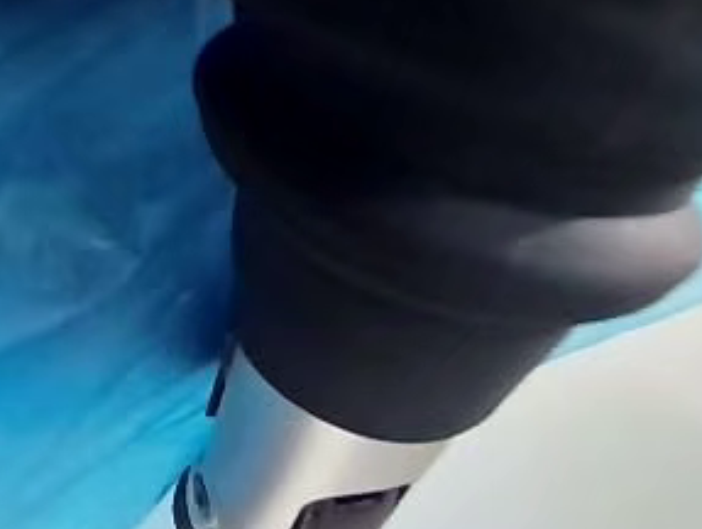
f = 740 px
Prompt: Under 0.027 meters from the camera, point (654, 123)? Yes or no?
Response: no

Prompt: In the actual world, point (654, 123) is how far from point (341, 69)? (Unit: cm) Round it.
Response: 3 centimeters

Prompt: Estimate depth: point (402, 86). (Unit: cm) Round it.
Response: 7 centimeters

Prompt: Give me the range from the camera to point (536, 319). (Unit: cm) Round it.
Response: 8 centimeters

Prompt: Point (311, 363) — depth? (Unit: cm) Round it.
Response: 11 centimeters

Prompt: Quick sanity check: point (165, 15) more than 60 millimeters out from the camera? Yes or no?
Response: yes

